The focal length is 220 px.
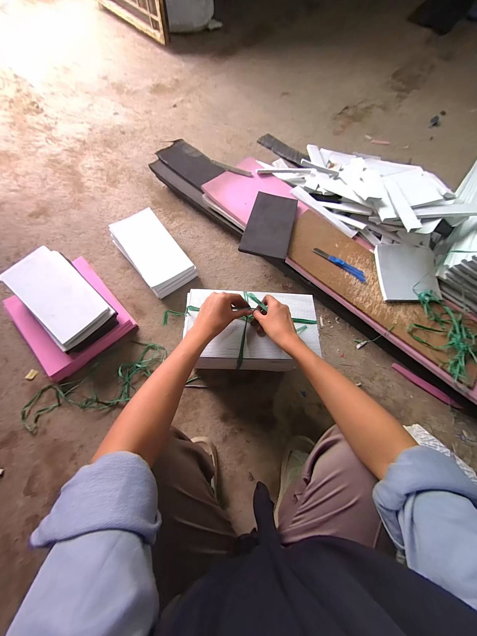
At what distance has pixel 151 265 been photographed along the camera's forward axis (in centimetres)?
69.8

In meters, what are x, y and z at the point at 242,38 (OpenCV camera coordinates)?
(0.026, -1.833, 1.460)

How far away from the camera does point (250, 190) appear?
837 millimetres

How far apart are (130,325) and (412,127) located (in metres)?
1.710

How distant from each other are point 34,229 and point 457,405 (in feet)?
5.065

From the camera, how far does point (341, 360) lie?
28.61 inches

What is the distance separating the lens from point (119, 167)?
0.955m

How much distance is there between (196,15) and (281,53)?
55.2cm

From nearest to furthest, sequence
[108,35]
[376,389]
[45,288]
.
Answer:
[45,288] < [376,389] < [108,35]

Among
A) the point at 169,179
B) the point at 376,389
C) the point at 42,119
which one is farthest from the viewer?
the point at 42,119

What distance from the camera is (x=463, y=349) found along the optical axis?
0.640 metres

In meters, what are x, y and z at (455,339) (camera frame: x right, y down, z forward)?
(0.640, 0.065, 0.659)

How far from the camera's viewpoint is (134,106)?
1.116 m

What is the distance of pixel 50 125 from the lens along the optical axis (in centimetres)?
102.8

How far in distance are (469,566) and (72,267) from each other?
0.879m

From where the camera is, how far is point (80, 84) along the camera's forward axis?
3.755 feet

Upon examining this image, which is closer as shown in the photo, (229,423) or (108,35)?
(229,423)

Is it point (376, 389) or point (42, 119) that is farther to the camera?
point (42, 119)

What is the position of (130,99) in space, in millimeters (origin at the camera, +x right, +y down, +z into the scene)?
(-549, -1113, 1133)

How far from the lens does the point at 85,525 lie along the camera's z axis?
0.173 metres

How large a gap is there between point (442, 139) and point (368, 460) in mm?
1639

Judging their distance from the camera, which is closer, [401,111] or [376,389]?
[376,389]

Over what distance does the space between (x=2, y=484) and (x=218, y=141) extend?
1417mm
